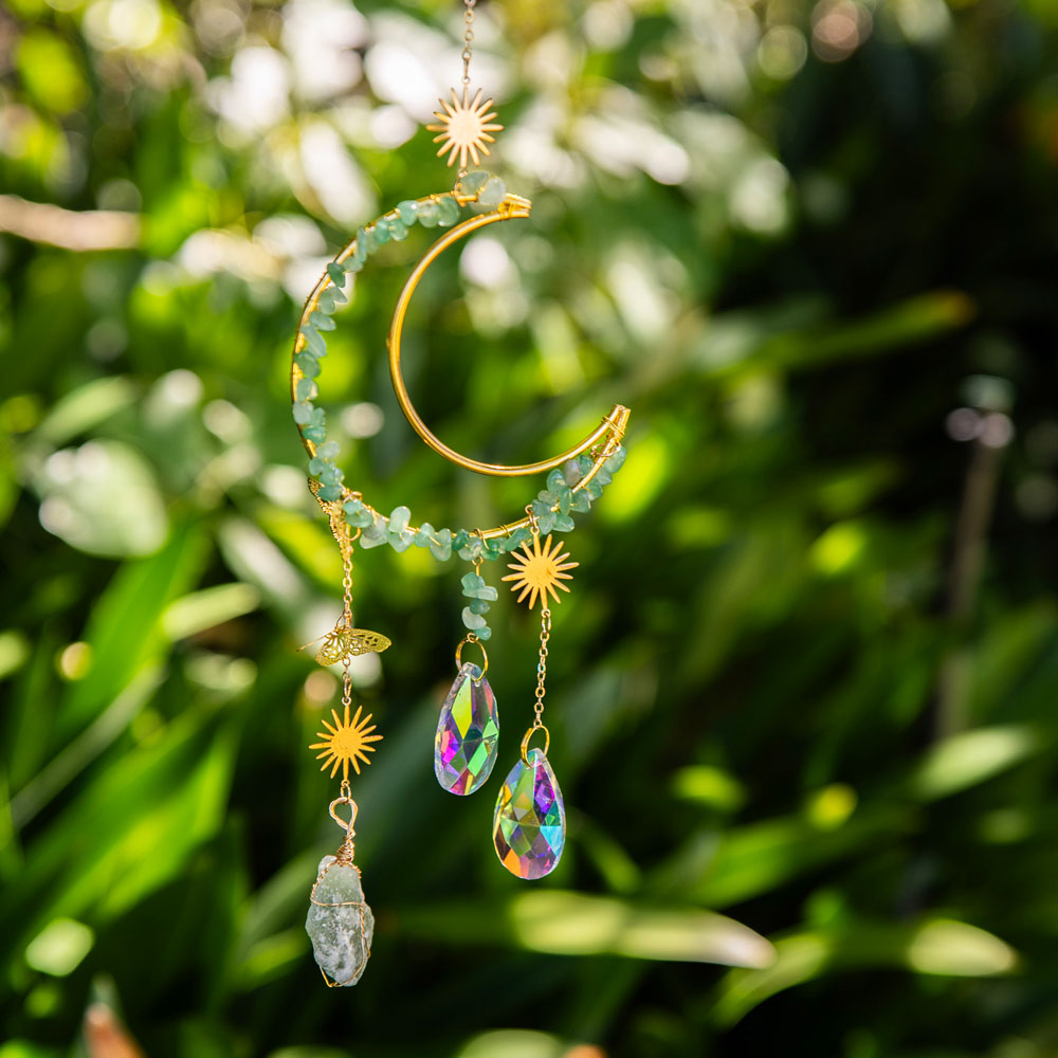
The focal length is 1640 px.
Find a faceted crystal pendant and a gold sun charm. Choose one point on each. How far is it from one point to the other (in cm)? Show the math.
Faceted crystal pendant: at (467, 733), depth ≈ 48.2 cm
Gold sun charm: at (464, 128), depth ≈ 46.8 cm
Offset in the image plane ≈ 17.5 cm
Depth offset = 48.2 - 46.8 = 1.4 cm
Total distance = √(offset in the image plane² + depth offset²) = √(17.5² + 1.4²) = 17.6 cm
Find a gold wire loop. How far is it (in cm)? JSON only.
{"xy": [398, 379], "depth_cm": 46.9}
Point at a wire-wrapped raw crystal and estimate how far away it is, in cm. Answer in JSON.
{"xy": [340, 923], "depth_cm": 47.8}
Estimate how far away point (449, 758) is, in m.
0.482
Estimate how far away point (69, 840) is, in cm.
62.9
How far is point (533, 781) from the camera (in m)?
0.491
